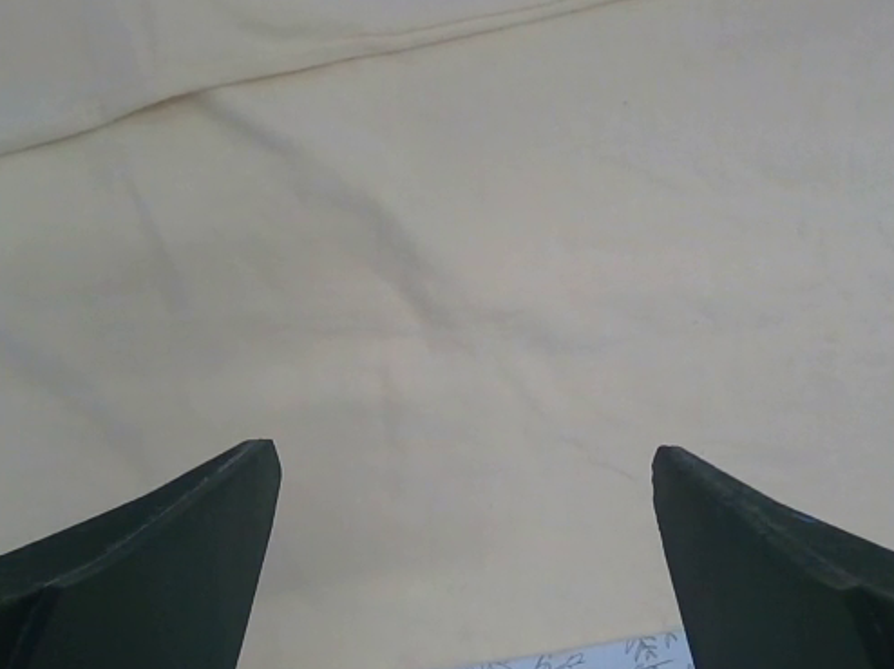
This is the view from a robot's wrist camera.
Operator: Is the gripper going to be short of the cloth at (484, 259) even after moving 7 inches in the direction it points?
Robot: nope
